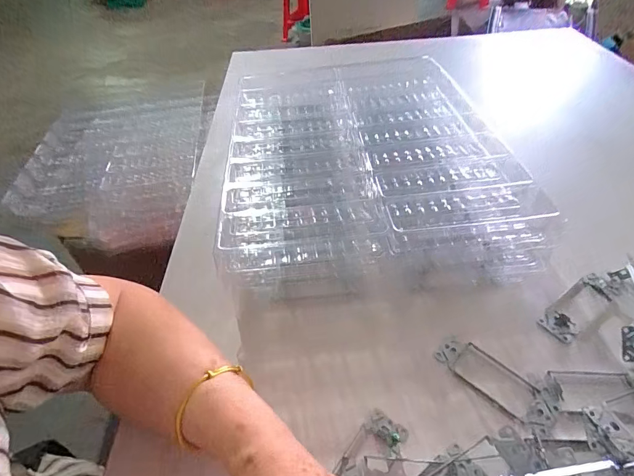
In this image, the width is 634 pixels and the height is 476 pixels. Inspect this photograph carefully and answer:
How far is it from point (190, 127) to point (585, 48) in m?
1.052

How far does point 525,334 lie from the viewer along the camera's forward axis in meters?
0.371

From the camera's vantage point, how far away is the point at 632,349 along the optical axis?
344 millimetres

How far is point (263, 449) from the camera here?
0.229 meters

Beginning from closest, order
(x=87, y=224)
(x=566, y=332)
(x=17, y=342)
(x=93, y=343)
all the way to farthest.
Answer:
(x=17, y=342) → (x=93, y=343) → (x=566, y=332) → (x=87, y=224)

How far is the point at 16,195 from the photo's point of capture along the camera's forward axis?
26.88 inches

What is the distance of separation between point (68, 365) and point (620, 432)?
416mm

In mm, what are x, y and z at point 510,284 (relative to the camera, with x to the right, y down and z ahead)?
(213, 51, 406)

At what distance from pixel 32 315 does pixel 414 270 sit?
0.337 meters

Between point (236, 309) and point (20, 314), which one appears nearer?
point (20, 314)

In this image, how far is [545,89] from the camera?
1.097 metres

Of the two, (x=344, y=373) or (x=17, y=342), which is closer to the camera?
(x=17, y=342)

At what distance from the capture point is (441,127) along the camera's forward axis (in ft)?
1.804

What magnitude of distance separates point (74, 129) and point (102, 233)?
32.1 centimetres

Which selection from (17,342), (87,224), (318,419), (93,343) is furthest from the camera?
(87,224)

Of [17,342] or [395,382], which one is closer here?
[17,342]

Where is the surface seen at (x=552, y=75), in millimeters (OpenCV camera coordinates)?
(676, -466, 1060)

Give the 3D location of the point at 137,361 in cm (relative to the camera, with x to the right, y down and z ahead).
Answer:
(-14.6, 10.1, 30.1)

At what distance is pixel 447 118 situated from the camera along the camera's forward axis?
54.7 centimetres

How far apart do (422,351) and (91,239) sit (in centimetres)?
67.5

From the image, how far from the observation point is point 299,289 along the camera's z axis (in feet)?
1.364

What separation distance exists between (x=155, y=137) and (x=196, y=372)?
66.7cm

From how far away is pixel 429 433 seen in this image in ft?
1.036
